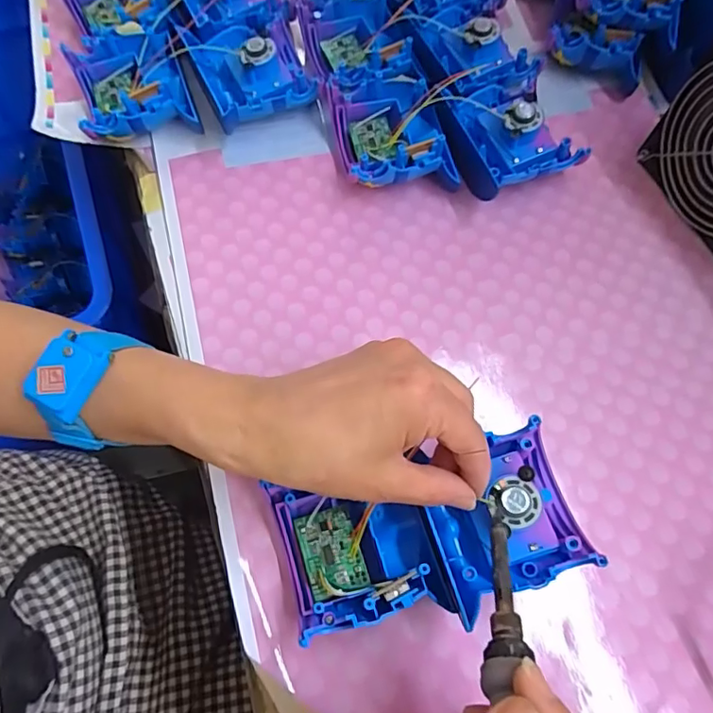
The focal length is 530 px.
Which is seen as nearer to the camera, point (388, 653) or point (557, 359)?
point (388, 653)

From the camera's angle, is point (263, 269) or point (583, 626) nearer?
point (583, 626)

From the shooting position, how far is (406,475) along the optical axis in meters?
0.24

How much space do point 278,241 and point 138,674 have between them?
14.00 inches

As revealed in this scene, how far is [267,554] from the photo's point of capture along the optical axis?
0.955 feet

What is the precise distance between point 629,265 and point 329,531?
0.926ft

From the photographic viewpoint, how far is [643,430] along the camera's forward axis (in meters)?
0.34

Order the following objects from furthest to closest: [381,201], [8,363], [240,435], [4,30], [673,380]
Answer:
[4,30]
[381,201]
[673,380]
[8,363]
[240,435]

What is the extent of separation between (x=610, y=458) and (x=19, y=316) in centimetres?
34.5

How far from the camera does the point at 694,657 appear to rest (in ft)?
0.93

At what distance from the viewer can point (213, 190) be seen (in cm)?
38.8

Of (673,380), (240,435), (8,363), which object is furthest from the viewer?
(673,380)

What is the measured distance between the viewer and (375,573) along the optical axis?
0.27m

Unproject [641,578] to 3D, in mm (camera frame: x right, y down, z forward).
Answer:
(159, 125, 299)

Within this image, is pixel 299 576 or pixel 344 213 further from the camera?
pixel 344 213

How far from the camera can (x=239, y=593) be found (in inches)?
10.93

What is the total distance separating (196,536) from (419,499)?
1.046 feet

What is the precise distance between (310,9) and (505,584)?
42.7cm

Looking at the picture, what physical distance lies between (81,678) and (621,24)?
24.42 inches

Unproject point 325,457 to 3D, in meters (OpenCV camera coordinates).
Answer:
(-0.013, 0.043, 0.220)

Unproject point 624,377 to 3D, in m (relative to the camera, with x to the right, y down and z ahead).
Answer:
(0.174, 0.014, 0.352)

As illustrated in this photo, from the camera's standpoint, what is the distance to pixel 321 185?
15.65 inches

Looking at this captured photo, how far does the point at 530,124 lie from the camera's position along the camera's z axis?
0.38 m
